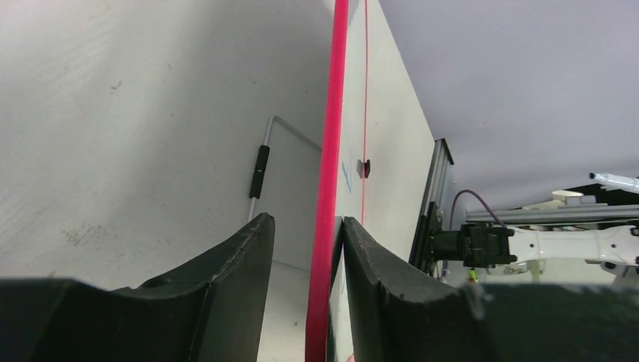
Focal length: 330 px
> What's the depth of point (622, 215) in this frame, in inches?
Roughly 29.0 inches from the viewpoint.
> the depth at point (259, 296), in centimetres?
Depth: 11.9 centimetres.
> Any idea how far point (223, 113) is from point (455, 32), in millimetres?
Best guess: 562 millimetres.
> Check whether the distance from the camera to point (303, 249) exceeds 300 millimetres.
Yes.
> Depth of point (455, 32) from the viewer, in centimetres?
65.0 centimetres.
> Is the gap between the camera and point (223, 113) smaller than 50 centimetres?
Yes.
